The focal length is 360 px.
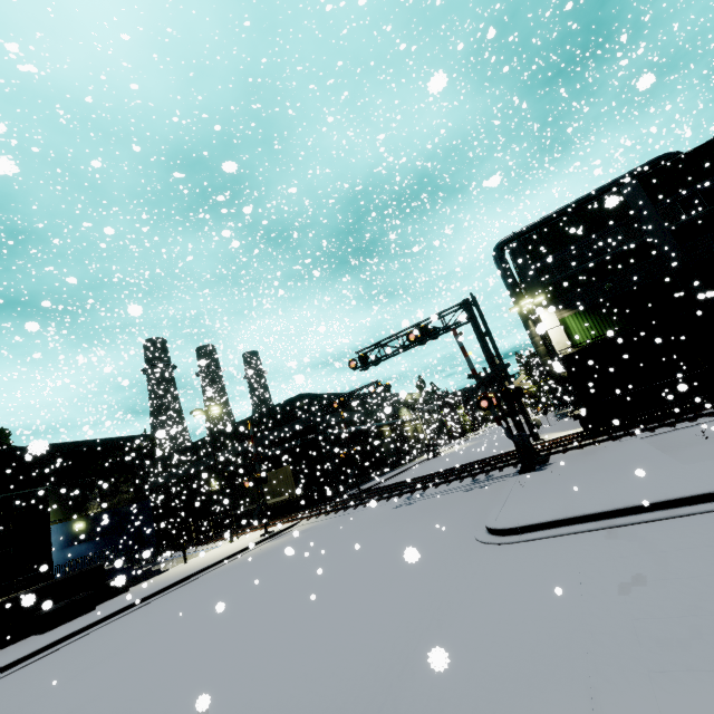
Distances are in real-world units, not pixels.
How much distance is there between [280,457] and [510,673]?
36066 mm

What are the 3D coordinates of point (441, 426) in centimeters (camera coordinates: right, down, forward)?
(1711, 1416, 7250)

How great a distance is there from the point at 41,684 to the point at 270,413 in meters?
29.8

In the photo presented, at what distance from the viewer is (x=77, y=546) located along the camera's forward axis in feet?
86.4

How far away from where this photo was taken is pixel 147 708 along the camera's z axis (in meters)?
6.64

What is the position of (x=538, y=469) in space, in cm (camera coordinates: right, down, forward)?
(820, 507, 1614)

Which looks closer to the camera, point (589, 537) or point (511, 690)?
point (511, 690)

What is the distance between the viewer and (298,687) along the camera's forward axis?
227 inches

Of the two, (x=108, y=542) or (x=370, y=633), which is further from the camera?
(x=108, y=542)

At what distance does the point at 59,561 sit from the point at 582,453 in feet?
112

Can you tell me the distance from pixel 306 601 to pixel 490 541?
5172 millimetres

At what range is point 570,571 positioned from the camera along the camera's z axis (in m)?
6.67

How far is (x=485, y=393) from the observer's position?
57.3 ft

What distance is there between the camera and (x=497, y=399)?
17.1 m

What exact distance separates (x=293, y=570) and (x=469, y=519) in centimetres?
670

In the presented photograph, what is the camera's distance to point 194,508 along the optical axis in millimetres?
37938

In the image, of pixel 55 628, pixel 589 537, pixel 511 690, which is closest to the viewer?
pixel 511 690

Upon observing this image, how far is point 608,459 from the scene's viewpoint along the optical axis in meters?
13.7

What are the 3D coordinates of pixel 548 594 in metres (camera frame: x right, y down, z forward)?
(3.30, 4.09, 6.16)

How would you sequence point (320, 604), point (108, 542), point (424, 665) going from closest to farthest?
point (424, 665), point (320, 604), point (108, 542)

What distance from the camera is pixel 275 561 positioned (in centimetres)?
1585

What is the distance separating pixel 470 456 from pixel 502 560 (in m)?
28.3

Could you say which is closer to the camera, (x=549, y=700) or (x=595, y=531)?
(x=549, y=700)
